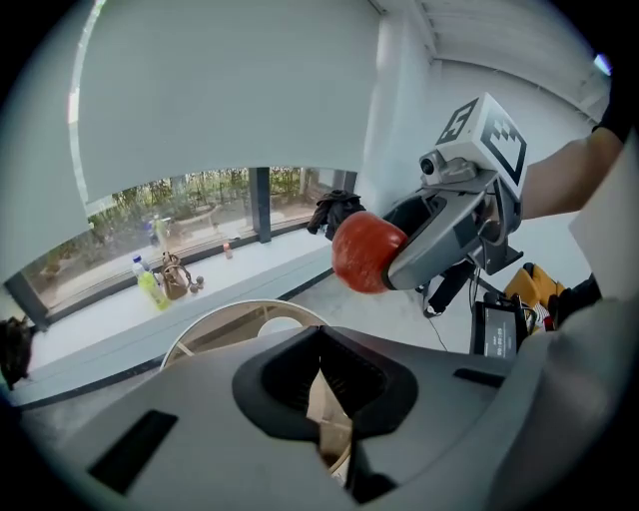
Q: Depth estimate for the apple @ (366,252), please. In cm, please.
A: 11.0 cm
Q: Depth to the surface at (393,265), please. In cm, please.
A: 9.5 cm
Q: Can you measure the surface at (339,181) to the apple @ (366,252) in cm?
A: 160.2 cm
